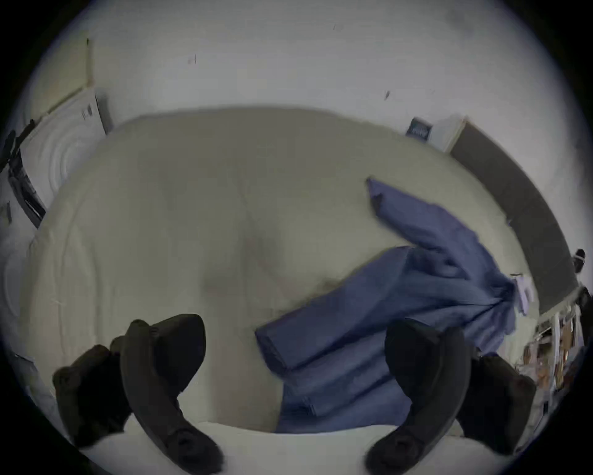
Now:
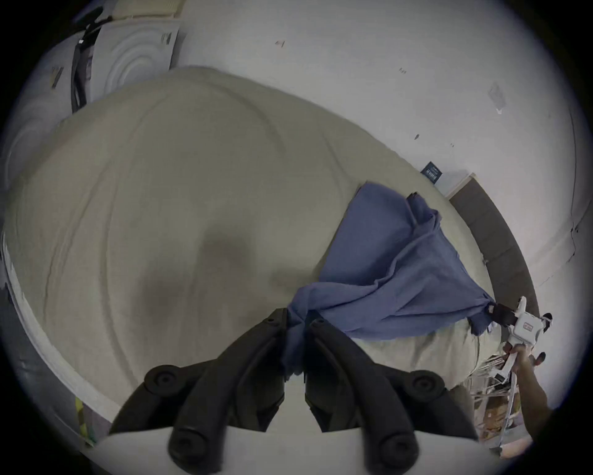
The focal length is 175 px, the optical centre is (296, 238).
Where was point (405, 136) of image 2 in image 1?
[374, 99]
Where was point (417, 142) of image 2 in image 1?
[390, 101]
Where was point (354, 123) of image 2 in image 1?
[307, 106]
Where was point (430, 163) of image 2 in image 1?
[414, 120]
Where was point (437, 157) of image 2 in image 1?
[420, 110]
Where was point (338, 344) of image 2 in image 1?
on the gripper
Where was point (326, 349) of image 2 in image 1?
on the gripper
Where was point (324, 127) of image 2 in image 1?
[245, 143]
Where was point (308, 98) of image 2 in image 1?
[245, 101]
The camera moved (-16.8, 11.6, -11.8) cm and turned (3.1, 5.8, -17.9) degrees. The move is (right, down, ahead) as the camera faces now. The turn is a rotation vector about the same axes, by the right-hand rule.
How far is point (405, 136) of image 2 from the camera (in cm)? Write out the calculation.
Match in image 1: (374, 99)
Lens distortion: too large to triangulate
Estimated depth: about 85.1 cm
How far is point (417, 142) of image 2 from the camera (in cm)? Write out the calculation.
Match in image 1: (390, 101)
Lens distortion: too large to triangulate
Estimated depth: about 86.0 cm
